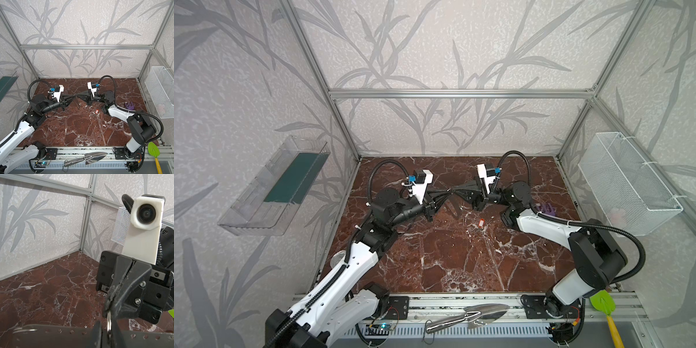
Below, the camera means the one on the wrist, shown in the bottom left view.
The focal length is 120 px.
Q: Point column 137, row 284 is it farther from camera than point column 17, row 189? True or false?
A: False
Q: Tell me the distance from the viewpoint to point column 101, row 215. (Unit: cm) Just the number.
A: 81.6
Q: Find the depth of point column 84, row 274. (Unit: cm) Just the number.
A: 70.8
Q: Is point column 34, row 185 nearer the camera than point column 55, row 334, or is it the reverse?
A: point column 55, row 334
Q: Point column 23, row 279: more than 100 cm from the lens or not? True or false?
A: False
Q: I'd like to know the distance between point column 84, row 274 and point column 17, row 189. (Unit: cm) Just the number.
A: 46.5
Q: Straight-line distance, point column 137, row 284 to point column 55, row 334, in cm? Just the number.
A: 8.6
